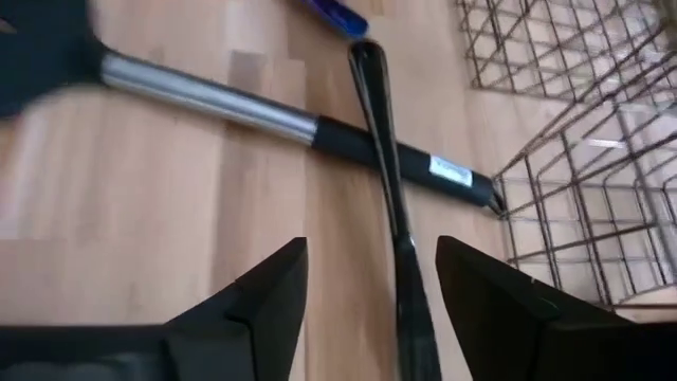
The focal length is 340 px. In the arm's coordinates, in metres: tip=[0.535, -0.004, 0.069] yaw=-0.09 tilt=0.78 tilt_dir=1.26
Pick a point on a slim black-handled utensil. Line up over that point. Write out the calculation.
Slim black-handled utensil: pixel (394, 201)
Spot straight below the gripper: (336, 278)
Error right in the image ≈ 0.026 m
Error up in the image ≈ 0.036 m
Image right, in the arm's axes = (cos(yaw), sin(yaw)) = (cos(-0.09), sin(-0.09)) = (0.996, -0.090)
Image up, in the arm's axes = (-sin(yaw), cos(yaw)) = (0.090, 0.996)
Move = error right × image right + error up × image up = 0.026 × (0.996, -0.090) + 0.036 × (0.090, 0.996) = (0.029, 0.034) m
New position = tip + move = (0.535, -0.004) + (0.029, 0.034) = (0.564, 0.030) m
Length of the move = √(0.029² + 0.034²) = 0.045 m
Lined up before moving (within 0.02 m)? 0.045 ≥ 0.02, so no
